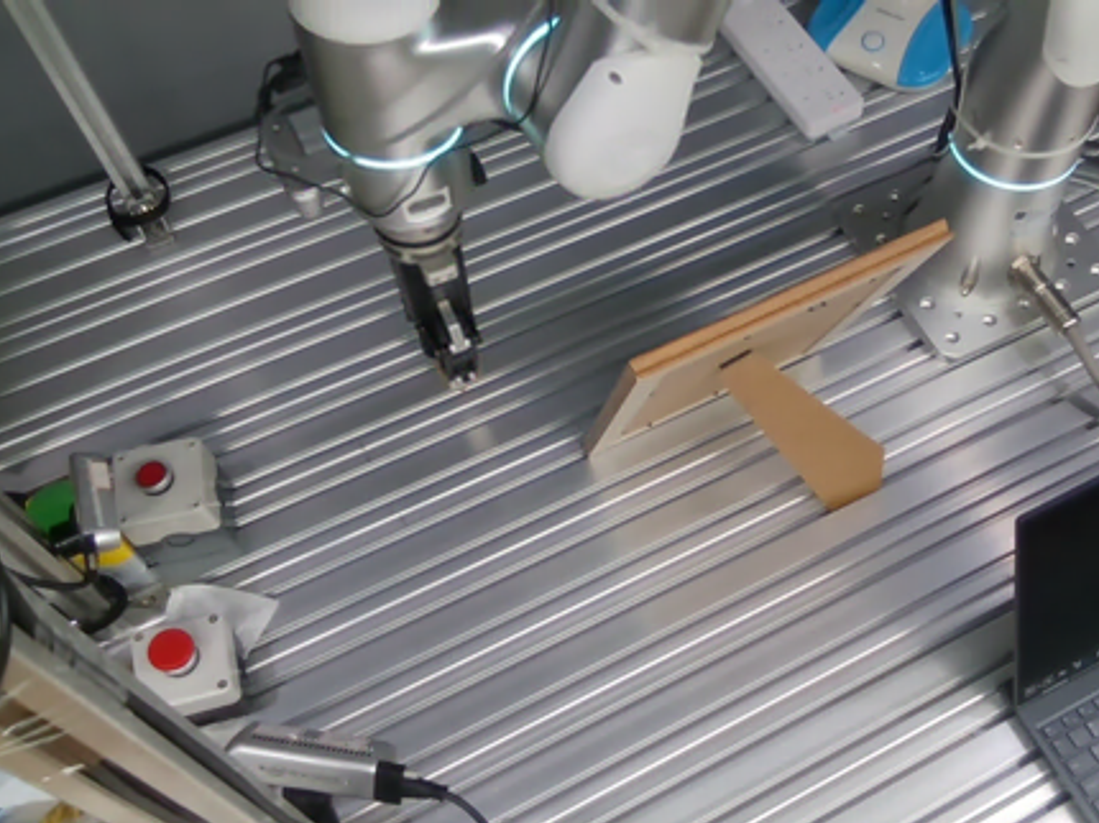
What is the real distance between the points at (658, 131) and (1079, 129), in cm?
44.7
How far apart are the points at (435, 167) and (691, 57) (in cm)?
22.2
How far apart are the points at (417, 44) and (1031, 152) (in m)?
0.549
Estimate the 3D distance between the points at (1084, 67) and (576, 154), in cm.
45.1
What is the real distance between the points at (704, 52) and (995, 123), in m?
0.380
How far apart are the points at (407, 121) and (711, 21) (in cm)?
22.4
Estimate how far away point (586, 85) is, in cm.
73.2
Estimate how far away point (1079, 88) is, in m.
0.974
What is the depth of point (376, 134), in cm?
80.2
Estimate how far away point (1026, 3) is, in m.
0.919
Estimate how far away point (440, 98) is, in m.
0.804
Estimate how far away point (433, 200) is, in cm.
87.3
